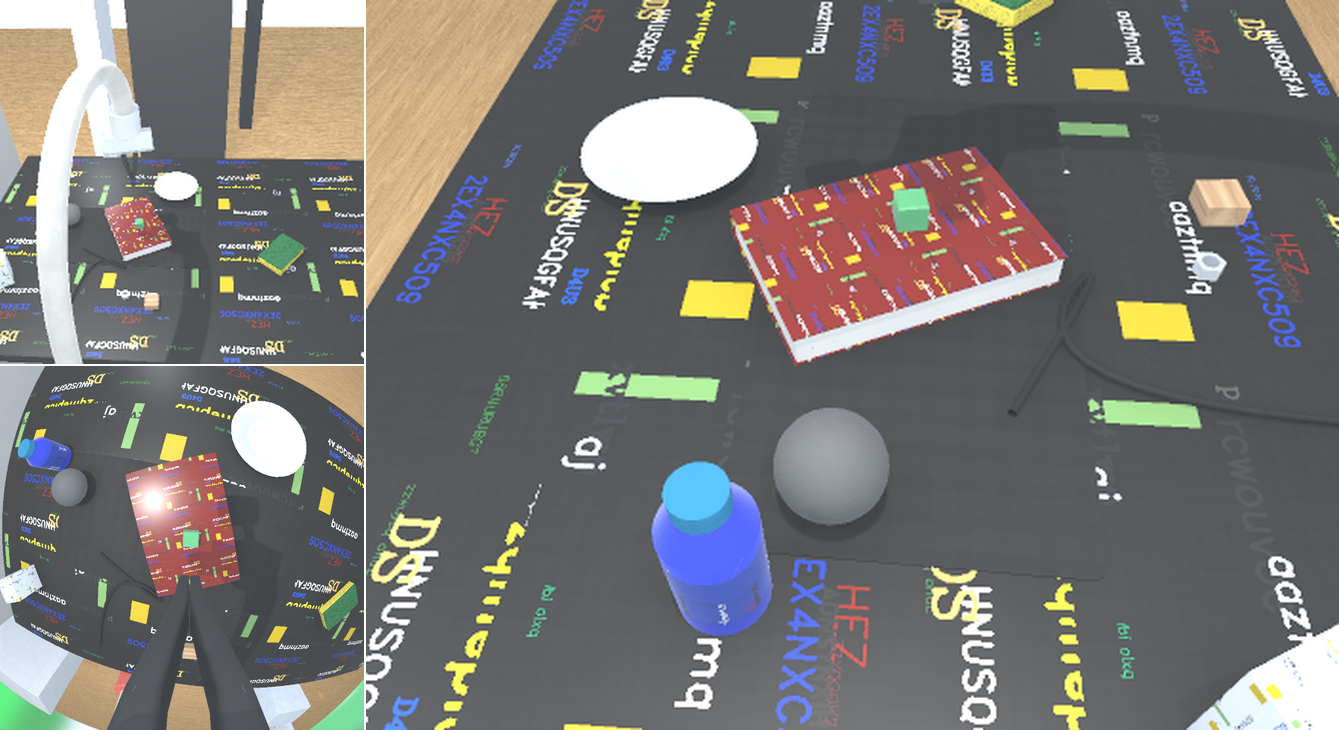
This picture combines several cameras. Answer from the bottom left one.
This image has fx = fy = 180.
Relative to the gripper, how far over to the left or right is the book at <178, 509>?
Left 1.6 cm

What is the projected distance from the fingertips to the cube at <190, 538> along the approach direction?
14.5 cm

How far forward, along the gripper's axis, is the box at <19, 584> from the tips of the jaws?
12.3 cm

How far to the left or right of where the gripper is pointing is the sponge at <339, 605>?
Right 35.4 cm

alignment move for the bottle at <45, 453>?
Left 22.5 cm, up 14.1 cm

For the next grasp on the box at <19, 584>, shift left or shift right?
Left

